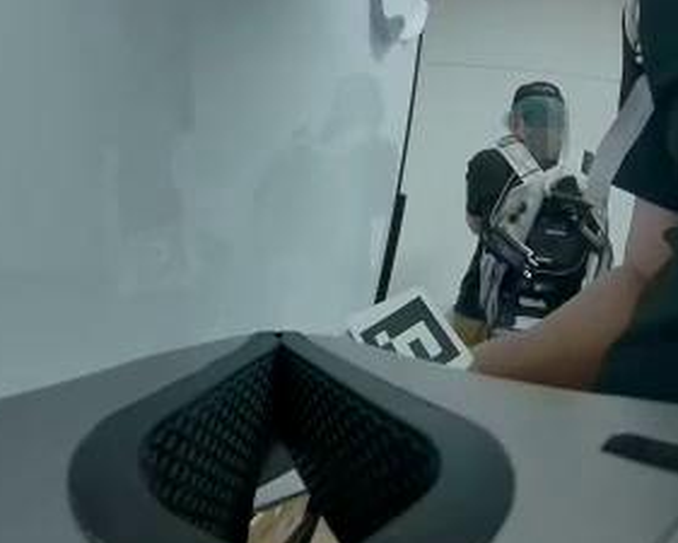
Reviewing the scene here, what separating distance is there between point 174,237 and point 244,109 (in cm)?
9.3

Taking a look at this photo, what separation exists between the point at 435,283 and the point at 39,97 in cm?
209.5

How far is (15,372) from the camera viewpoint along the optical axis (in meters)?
0.119

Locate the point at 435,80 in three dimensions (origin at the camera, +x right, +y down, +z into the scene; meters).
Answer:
(0.621, -1.103, 1.981)

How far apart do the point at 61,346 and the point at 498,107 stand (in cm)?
226.2

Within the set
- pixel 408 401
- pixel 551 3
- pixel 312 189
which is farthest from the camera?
pixel 551 3

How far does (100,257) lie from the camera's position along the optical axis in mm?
144

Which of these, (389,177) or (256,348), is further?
(389,177)

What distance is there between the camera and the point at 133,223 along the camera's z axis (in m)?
0.156

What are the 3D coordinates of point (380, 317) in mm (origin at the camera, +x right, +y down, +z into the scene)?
(29, 33, 270)

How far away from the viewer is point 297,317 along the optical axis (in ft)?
1.279

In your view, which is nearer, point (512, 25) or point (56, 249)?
point (56, 249)

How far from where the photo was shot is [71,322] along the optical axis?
0.139m

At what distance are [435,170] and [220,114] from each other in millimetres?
1997

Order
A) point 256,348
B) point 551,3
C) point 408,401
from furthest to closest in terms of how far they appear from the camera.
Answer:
point 551,3
point 256,348
point 408,401

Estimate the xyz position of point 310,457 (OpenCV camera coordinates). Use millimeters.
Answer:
(-7, 52, 103)

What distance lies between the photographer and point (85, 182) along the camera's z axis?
0.407 feet

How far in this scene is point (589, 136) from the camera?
5.916 feet

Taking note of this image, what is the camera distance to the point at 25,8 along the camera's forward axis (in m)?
0.072

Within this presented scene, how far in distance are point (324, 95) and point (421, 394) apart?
293 millimetres

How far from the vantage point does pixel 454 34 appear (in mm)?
1916

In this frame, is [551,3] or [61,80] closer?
[61,80]
